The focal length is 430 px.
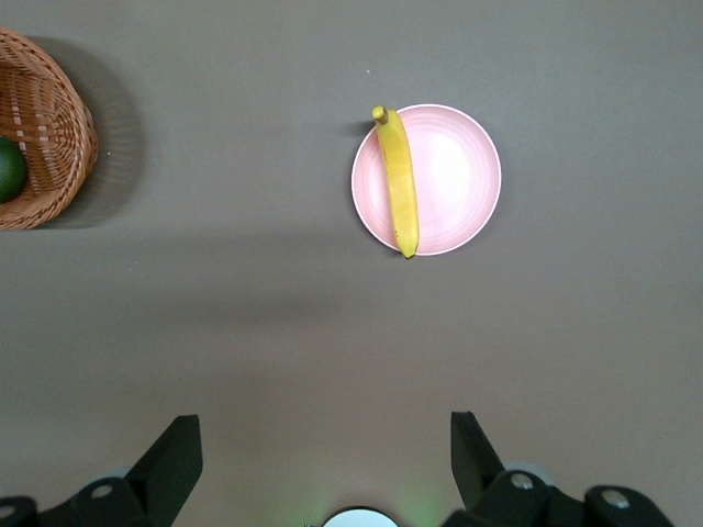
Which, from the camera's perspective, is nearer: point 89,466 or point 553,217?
point 553,217

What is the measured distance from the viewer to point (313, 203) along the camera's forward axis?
1.949 feet

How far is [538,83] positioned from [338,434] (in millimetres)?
581

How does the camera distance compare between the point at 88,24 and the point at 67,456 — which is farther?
the point at 67,456

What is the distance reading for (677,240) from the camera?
58.7 cm

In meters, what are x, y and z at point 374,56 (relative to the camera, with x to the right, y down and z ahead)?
(0.026, -0.273, 0.552)

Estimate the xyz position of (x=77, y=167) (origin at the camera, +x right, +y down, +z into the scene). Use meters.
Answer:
(-0.344, -0.122, 0.523)

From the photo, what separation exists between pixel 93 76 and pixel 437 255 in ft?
1.731

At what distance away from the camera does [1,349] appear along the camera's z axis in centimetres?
65.6

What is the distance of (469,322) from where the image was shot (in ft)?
2.041

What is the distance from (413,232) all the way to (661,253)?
14.08 inches

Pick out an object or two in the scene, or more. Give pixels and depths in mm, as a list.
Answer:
- banana (399,181): 537 mm
- pink plate (450,176): 574 mm

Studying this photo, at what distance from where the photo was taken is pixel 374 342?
63.4cm

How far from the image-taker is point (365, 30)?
0.545m

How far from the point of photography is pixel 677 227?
1.915ft

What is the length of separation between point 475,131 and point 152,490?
21.47 inches

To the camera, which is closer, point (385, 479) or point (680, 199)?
point (680, 199)

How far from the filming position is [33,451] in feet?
2.273
